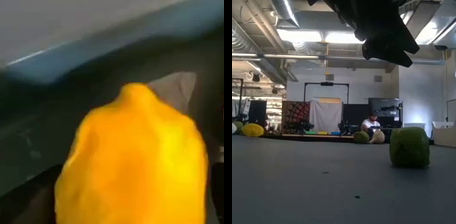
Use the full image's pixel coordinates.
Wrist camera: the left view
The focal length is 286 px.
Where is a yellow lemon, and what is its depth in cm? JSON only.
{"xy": [130, 188], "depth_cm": 7.7}
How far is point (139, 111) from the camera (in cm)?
8.5
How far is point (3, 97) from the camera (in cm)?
9.5
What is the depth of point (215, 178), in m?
0.109
